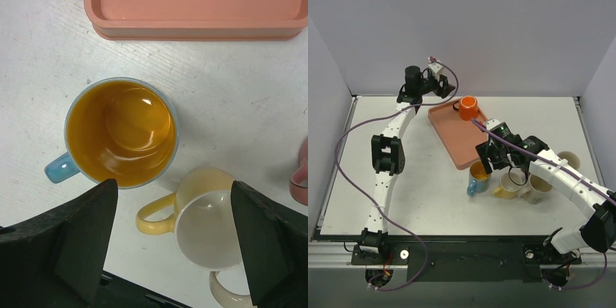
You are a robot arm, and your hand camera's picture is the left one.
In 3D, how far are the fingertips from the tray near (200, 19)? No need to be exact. 195 millimeters
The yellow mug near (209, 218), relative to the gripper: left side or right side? right
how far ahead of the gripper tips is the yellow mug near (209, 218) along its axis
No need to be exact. 55 millimeters
